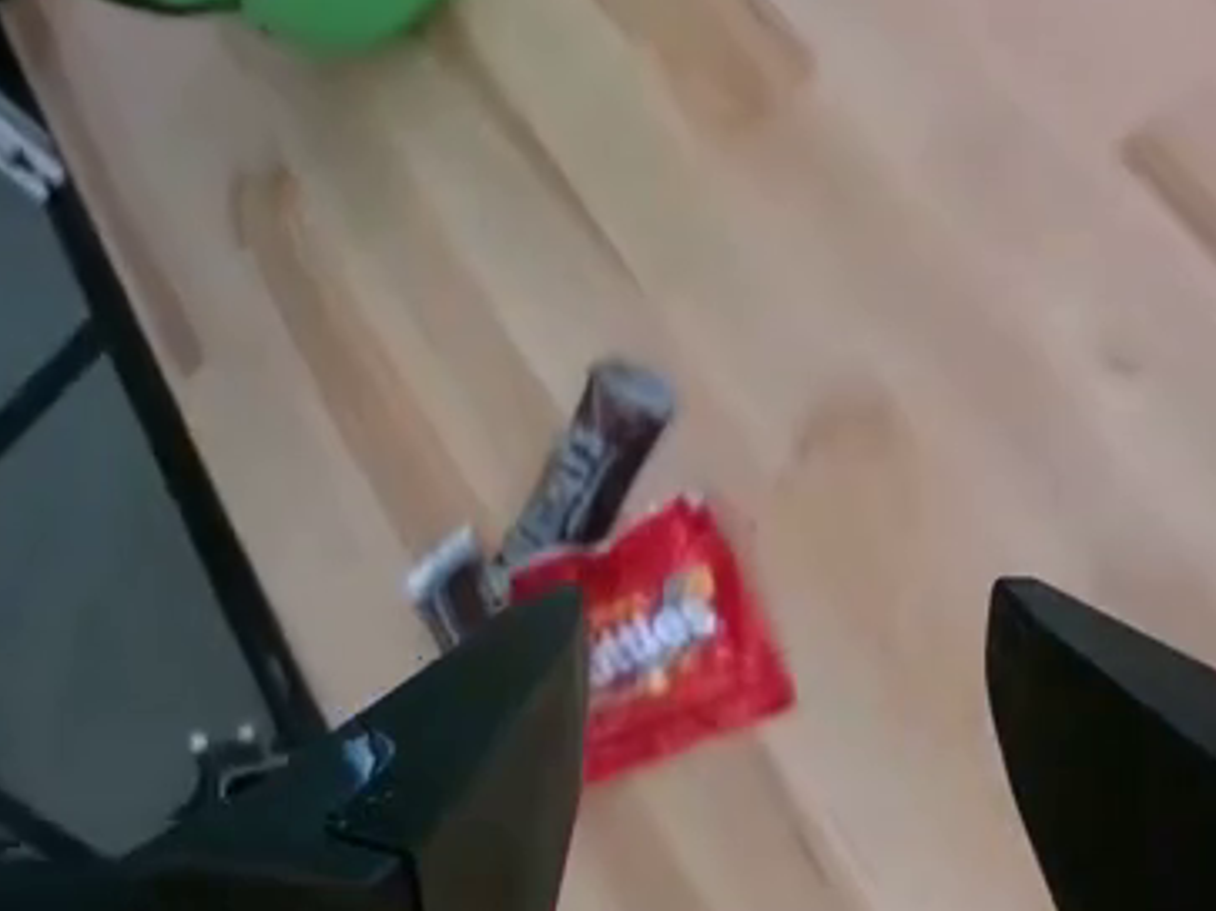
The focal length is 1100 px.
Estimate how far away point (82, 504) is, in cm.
172.3
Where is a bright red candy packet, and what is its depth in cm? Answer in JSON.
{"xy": [691, 681], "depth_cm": 32.1}
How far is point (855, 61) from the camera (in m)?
0.33
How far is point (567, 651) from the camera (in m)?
0.09
